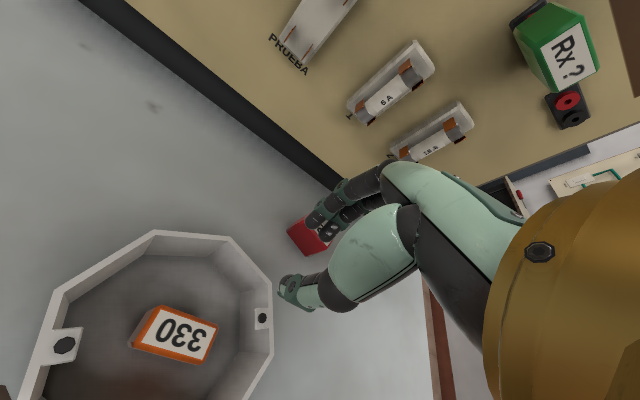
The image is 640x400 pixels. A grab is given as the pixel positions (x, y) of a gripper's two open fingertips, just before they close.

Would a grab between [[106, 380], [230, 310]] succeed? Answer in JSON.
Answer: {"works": false, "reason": "blocked"}

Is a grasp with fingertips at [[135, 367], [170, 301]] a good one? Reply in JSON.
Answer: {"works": true}

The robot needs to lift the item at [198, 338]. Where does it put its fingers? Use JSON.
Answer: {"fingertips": [[144, 379], [188, 299]]}

